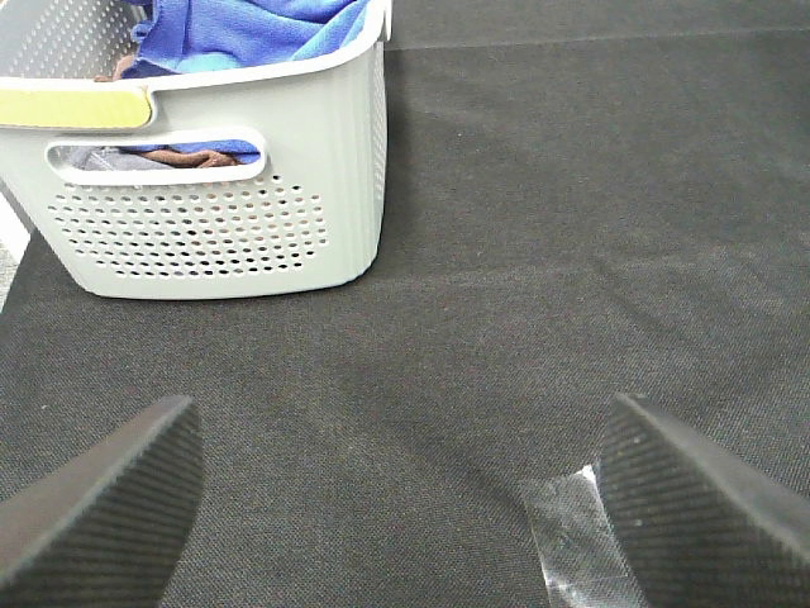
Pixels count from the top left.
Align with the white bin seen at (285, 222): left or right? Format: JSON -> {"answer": "left"}
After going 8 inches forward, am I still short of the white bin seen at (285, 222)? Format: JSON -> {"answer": true}
